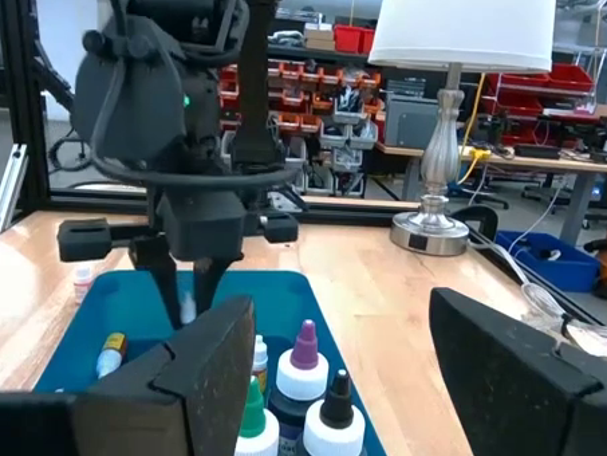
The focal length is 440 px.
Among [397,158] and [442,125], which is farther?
[397,158]

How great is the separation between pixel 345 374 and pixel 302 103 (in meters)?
2.180

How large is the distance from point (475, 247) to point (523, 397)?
68.5 centimetres

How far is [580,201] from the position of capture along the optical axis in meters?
2.848

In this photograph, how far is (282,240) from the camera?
371 mm

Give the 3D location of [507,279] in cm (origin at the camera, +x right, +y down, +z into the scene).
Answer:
(28.7, 7.3, 61.3)

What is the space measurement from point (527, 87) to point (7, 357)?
11.993 ft

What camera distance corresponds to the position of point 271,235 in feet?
1.196

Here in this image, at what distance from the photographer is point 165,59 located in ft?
0.770

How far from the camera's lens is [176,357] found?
0.223ft

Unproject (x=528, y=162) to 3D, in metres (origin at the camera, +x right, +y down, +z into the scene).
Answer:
(1.225, -0.354, 2.364)

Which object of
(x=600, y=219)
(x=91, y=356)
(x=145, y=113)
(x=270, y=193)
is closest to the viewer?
(x=145, y=113)

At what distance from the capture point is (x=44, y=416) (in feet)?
0.113

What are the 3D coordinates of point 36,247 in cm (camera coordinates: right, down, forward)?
(-36.4, 2.6, 58.7)

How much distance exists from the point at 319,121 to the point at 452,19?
175.5 centimetres

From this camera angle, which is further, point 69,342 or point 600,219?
point 600,219

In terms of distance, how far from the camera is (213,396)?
2.71 inches

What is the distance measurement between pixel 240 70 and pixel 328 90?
5.621ft

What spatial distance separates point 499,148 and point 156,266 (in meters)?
2.579

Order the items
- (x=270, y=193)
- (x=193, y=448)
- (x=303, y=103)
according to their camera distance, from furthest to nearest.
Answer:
(x=303, y=103), (x=270, y=193), (x=193, y=448)

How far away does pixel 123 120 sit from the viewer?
240mm

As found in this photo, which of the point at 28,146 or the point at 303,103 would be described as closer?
the point at 28,146

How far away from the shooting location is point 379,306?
51.1 cm
